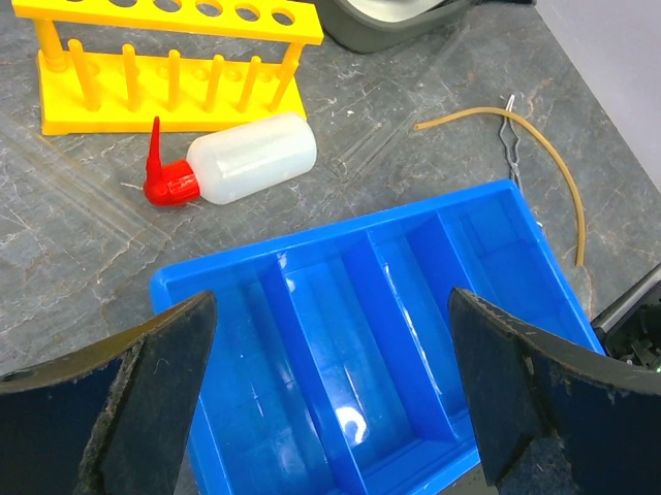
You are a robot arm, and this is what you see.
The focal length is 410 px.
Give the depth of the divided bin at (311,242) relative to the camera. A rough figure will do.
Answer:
0.29 meters
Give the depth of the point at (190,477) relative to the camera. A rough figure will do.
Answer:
0.29 meters
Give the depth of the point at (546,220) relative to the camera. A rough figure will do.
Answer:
0.53 meters
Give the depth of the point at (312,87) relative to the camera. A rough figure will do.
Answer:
0.46 meters
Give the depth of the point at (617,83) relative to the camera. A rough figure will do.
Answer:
0.69 meters
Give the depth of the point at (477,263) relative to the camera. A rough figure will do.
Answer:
0.45 meters
